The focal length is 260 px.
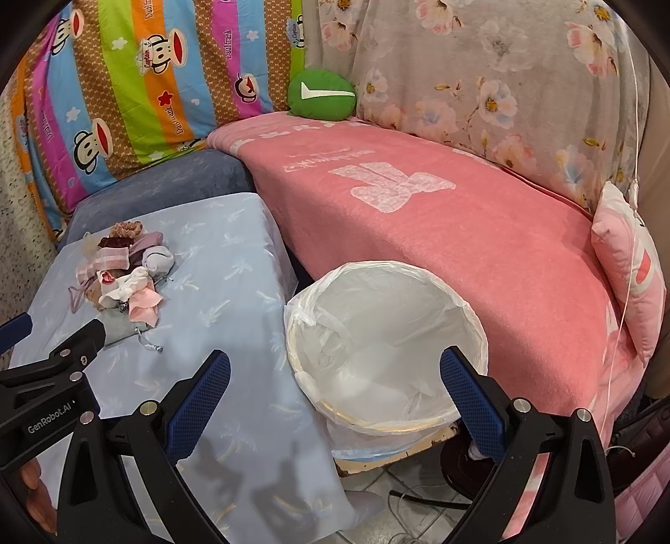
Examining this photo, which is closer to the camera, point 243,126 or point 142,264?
point 142,264

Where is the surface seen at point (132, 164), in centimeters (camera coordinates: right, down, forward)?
(-85.5, -49.1, 74.7)

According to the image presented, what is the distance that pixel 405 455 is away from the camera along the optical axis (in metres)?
0.39

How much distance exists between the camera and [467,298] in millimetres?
326

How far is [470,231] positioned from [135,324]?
560mm

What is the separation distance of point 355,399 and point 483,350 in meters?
0.28

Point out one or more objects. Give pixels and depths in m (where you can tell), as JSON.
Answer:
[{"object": "pink blanket", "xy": [461, 234], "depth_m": 0.410}, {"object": "green cushion", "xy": [320, 94], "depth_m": 1.021}, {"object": "pink pillow", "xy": [617, 240]}]

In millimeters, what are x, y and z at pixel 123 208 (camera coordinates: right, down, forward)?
(-661, -226, 576)

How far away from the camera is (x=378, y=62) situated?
2.665ft

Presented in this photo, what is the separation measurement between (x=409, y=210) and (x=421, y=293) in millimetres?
168

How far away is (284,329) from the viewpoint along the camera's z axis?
0.31 metres

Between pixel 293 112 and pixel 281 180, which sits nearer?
pixel 281 180

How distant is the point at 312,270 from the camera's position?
624 millimetres

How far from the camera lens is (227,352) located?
280 mm

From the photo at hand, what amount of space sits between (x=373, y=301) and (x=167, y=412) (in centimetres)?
37.8

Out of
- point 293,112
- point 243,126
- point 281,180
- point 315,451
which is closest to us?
point 315,451

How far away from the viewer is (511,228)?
43.6 centimetres

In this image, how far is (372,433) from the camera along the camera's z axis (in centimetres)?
21.2
